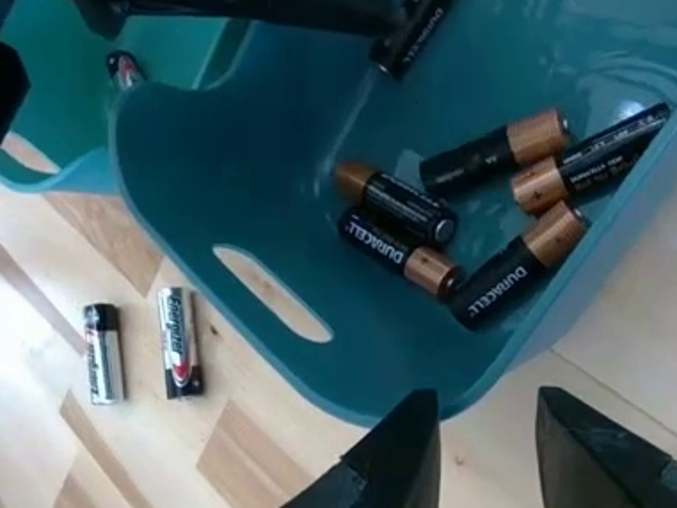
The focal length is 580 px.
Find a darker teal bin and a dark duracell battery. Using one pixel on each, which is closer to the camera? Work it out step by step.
Darker teal bin: pixel (230, 150), depth ≈ 19.6 cm
Dark duracell battery: pixel (601, 158), depth ≈ 16.7 cm
Depths: 16.7 < 19.6
Closer to the camera: dark duracell battery
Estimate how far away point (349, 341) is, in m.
0.166
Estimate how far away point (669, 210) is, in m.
0.169
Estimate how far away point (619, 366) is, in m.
0.174
